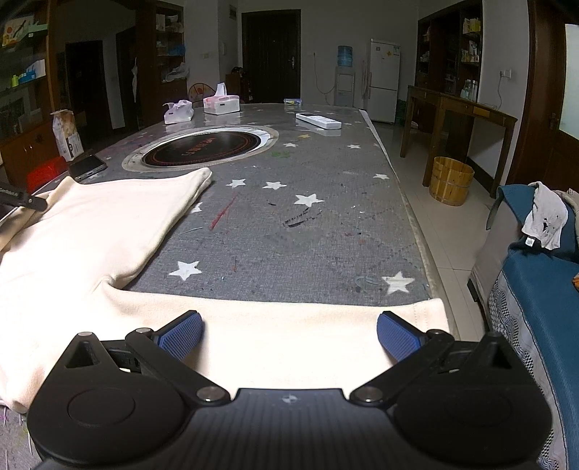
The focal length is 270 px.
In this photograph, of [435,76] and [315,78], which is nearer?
[435,76]

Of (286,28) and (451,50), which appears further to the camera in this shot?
(286,28)

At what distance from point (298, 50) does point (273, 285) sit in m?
5.075

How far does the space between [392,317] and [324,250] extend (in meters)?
0.108

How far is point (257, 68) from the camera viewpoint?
13.303ft

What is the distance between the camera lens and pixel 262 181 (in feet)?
1.065

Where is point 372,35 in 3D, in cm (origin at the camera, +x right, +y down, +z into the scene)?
(142.7, -367.7, 334.0)

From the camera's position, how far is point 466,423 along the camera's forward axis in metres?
0.037

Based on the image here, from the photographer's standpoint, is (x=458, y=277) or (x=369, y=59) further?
(x=369, y=59)

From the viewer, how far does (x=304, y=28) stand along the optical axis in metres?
3.502

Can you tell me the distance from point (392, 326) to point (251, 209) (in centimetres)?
19.3

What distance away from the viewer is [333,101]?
4.268 m

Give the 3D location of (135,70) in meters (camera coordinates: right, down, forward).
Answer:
(-2.265, -2.660, 2.828)

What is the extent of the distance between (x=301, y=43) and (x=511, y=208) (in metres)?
4.624

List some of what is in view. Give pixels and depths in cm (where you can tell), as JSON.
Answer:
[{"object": "blue sofa", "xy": [535, 289]}, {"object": "white remote", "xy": [318, 120], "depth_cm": 58.0}]

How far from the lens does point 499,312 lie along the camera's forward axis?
2.358 ft

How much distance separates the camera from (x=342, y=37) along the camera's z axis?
3493 mm

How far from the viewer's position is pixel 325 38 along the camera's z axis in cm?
357.3
